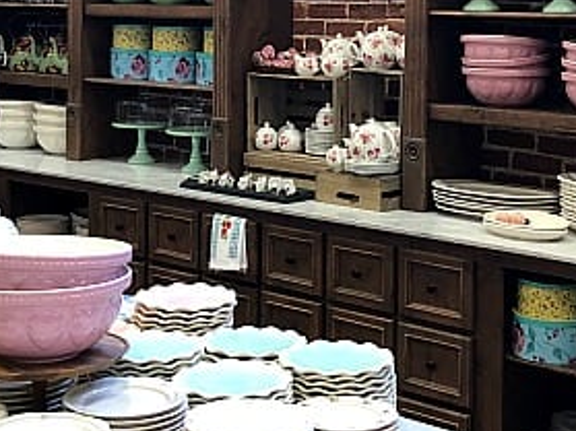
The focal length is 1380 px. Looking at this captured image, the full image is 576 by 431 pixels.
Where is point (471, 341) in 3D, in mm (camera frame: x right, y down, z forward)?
(543, 371, 4111)

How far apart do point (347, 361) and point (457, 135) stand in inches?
87.3

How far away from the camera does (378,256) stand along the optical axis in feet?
14.1

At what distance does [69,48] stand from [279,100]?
1070mm

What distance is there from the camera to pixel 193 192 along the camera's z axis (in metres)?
4.93

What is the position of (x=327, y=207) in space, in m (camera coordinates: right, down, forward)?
(0.13, -0.03, 4.61)

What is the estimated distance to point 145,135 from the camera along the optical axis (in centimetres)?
574

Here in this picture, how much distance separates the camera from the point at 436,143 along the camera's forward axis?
4.53 meters

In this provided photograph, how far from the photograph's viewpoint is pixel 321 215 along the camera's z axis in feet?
14.7

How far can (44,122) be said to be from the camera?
6002mm

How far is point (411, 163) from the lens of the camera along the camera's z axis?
4518mm

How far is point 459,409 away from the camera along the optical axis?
4176 millimetres

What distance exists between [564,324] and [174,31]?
219 centimetres

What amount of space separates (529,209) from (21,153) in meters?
2.59

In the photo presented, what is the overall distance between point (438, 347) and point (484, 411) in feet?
0.76

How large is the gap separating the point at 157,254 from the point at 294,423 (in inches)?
114

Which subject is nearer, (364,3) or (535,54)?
(535,54)

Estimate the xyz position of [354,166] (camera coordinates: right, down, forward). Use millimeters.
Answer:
(221, -167, 4618)

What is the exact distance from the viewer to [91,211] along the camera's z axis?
17.4ft
